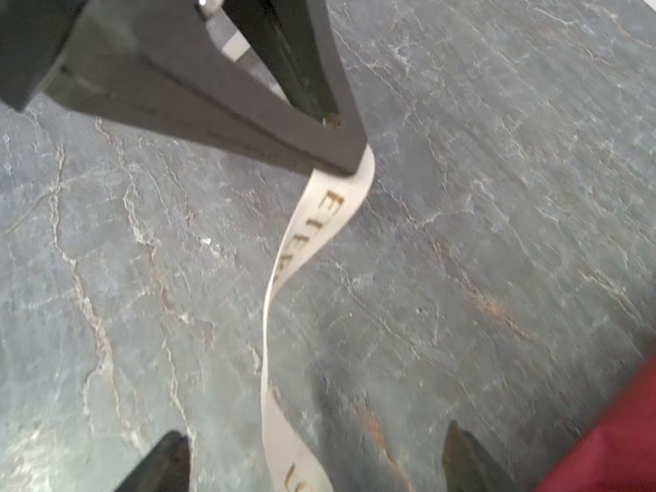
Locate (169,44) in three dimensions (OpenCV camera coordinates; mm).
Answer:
(-27, -32, 66)

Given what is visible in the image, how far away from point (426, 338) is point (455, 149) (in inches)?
5.45

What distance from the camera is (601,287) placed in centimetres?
26.2

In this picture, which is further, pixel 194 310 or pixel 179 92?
pixel 194 310

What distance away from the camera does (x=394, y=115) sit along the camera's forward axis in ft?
0.984

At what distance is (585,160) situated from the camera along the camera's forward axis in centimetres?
31.0

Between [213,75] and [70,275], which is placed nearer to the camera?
[213,75]

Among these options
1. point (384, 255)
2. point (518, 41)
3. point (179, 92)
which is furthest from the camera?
point (518, 41)

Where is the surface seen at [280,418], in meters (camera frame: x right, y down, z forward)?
(-0.023, 0.078, 0.196)

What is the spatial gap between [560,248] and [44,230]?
318 mm

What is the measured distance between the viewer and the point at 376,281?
239 mm

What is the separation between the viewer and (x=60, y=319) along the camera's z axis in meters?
0.202

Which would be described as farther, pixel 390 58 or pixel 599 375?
pixel 390 58

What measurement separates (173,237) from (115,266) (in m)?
0.034

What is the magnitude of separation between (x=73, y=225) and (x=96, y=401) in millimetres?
94

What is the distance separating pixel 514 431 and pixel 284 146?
195 millimetres

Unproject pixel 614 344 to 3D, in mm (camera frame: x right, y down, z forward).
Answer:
(170, 55, 246)

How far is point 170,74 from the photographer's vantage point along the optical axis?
0.222ft

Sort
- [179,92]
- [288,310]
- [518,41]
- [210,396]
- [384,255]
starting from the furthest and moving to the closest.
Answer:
[518,41]
[384,255]
[288,310]
[210,396]
[179,92]

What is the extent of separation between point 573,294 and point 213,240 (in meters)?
0.225

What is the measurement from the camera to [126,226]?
22.9 centimetres

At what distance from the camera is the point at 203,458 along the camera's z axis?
0.613 feet

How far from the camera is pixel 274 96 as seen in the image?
91 millimetres
